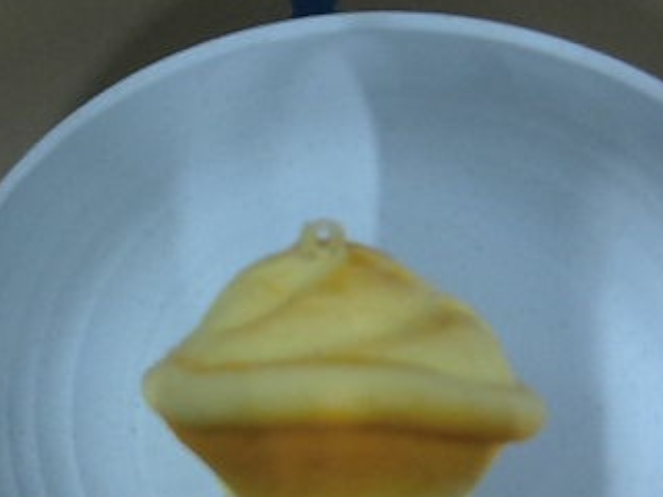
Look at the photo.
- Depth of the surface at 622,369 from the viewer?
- 21.2 centimetres
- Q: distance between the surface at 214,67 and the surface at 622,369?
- 10.8 centimetres
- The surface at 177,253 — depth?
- 21.1 centimetres
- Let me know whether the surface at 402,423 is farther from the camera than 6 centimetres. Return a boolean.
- true
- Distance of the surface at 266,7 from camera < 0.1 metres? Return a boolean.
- false
